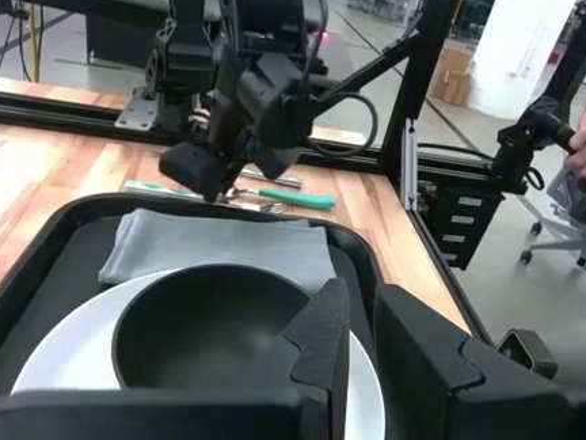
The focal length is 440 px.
Please determine whether the surface at [98, 76] is closer to the camera than the surface at [212, 380]. Answer: no
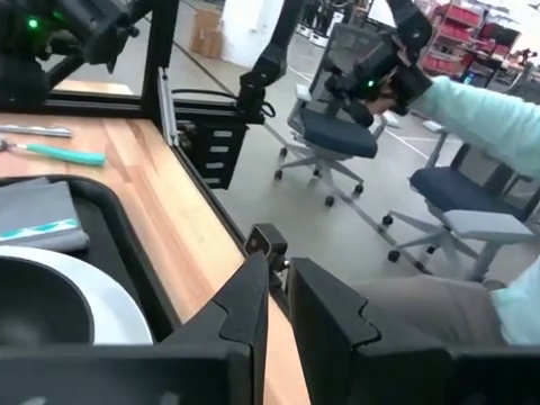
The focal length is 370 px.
Please determine whether the surface at [117, 145] is closer to the camera than the surface at [286, 97]. Answer: yes
